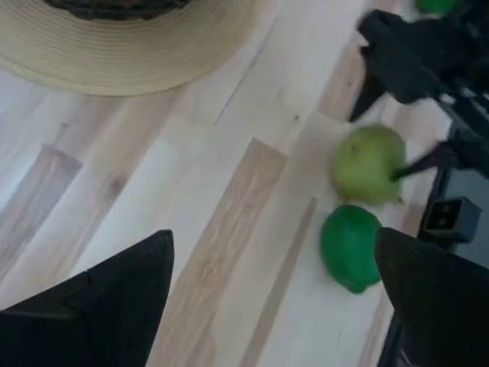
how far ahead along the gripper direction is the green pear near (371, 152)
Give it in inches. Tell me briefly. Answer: Approx. 8.8 inches.
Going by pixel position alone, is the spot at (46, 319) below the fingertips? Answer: Yes.
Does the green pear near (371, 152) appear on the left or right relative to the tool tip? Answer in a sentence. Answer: That's right.
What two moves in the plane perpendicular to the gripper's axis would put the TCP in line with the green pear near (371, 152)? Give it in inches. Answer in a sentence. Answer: Shift 4.5 inches right and 0.9 inches down.
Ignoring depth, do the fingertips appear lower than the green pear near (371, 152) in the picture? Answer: Yes.
